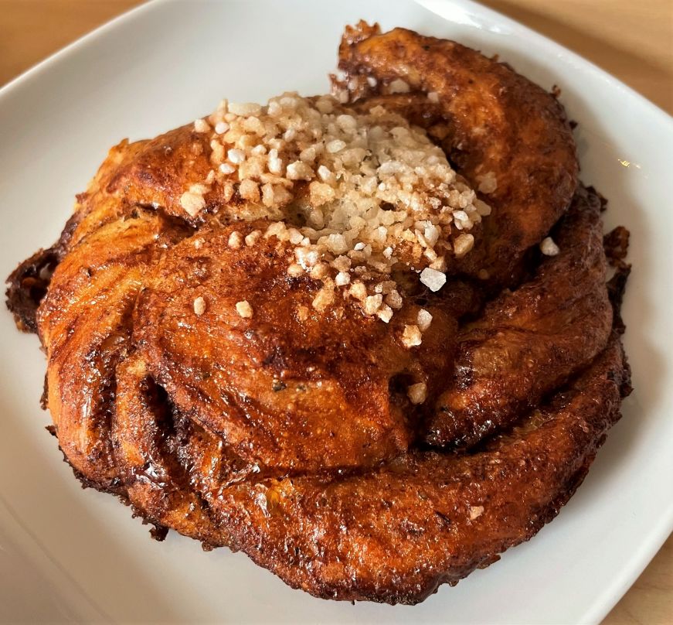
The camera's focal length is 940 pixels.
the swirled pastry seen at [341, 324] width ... 12 cm
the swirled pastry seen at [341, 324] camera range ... 19 cm
